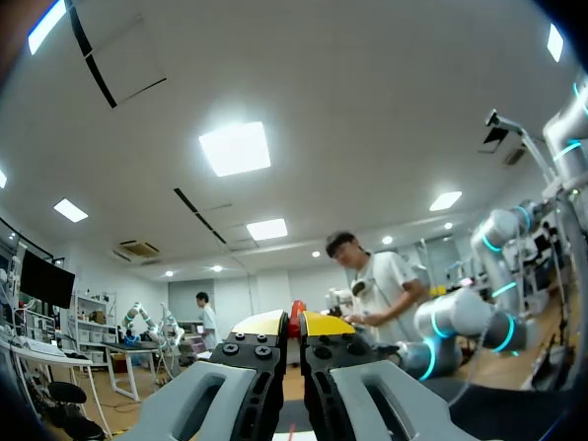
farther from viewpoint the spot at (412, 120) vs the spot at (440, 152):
the spot at (440, 152)
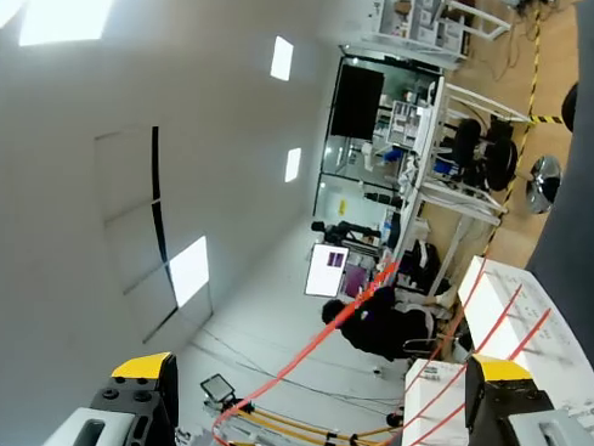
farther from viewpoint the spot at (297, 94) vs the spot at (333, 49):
the spot at (333, 49)
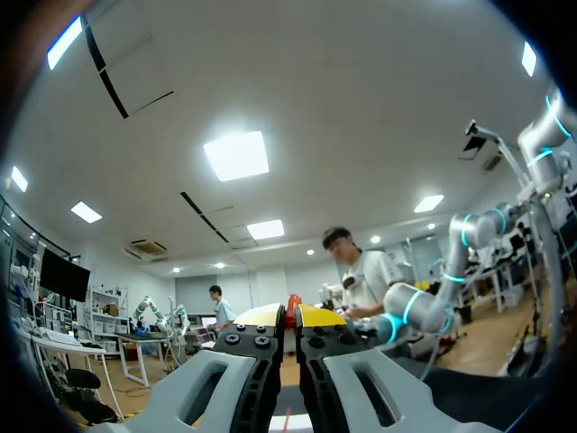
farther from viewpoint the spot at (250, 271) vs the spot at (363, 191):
the spot at (250, 271)
